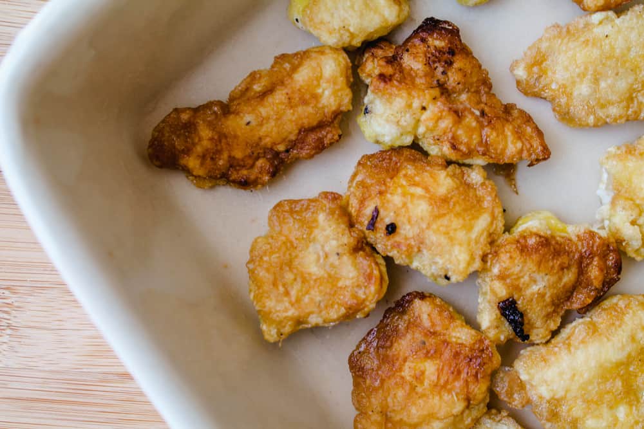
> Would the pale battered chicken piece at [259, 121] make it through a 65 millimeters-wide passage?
Yep.
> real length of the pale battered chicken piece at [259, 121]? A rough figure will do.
Approx. 63 millimeters.
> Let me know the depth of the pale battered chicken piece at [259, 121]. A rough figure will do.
Approx. 285 millimeters.
